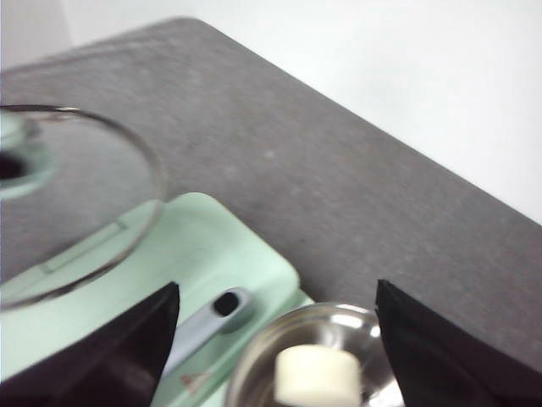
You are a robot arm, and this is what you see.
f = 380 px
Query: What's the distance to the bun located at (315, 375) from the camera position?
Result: 26.5 centimeters.
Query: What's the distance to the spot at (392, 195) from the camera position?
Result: 57.0 centimeters.
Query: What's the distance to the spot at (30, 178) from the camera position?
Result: 25.5 centimeters.
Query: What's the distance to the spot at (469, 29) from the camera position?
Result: 50.3 centimeters.
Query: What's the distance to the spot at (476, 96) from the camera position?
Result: 54.2 centimeters.
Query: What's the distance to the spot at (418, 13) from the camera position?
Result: 53.8 centimeters.
